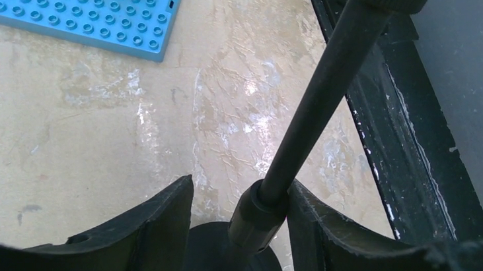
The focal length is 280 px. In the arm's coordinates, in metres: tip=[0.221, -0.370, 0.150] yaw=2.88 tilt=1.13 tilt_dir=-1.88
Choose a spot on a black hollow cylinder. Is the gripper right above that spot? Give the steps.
Black hollow cylinder: pixel (363, 19)
Going straight down, the gripper lands at: (227, 203)
Offset right in the picture ≈ 0.024 m
Offset up in the picture ≈ 0.032 m
Picture right, in the arm's axes = (cos(yaw), sin(yaw)) = (cos(2.88), sin(2.88)) = (-0.966, 0.259)
Picture up, in the arm's axes = (-sin(yaw), cos(yaw)) = (-0.259, -0.966)
Move = offset right * picture right + offset up * picture up = 0.024 * (-0.966, 0.259) + 0.032 * (-0.259, -0.966) = (-0.031, -0.025) m
New position = tip + move = (0.221, -0.370) + (-0.031, -0.025) = (0.190, -0.395) m
Length of the move = sqrt((-0.031)^2 + (-0.025)^2) = 0.040 m
Lined up (within 0.02 m)? 0.040 >= 0.02, so no
